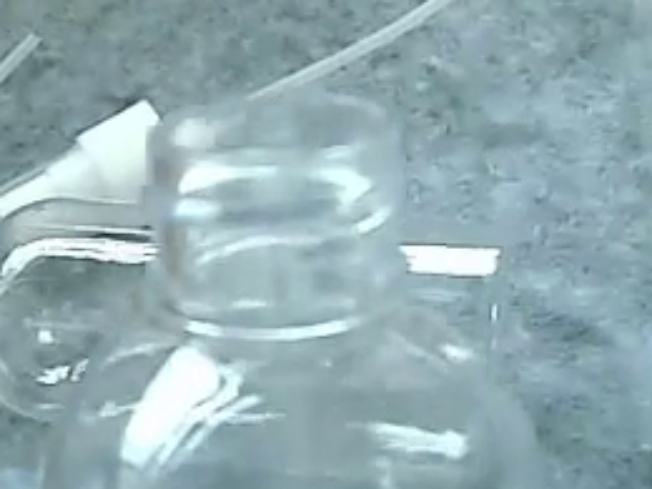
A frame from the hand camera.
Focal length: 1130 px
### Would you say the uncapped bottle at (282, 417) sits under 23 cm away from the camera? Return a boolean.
true

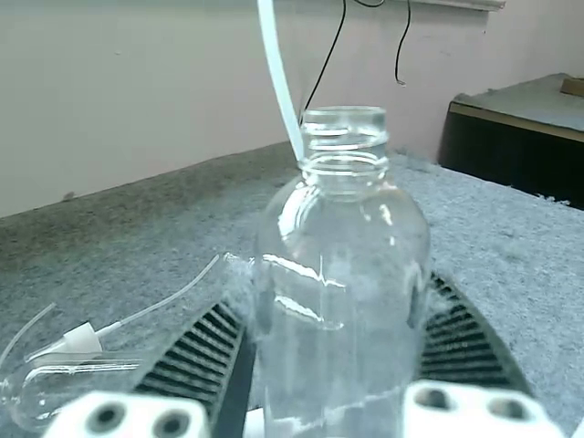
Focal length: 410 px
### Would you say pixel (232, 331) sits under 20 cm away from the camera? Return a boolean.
true

